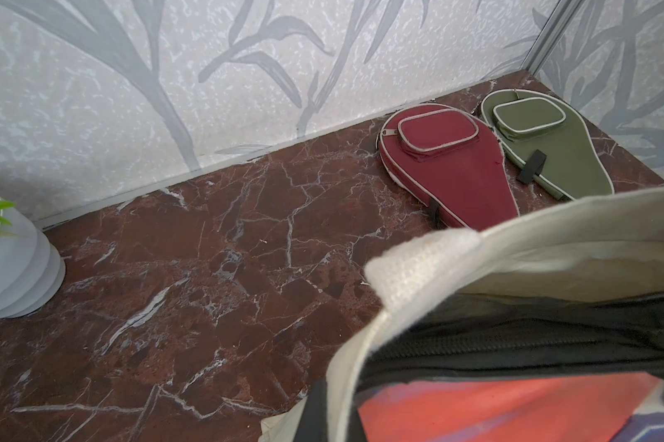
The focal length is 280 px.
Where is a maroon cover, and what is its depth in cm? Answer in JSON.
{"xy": [441, 154], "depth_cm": 46.6}
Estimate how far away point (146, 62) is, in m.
0.35
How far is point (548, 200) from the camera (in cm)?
48.3
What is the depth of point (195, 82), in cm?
39.7
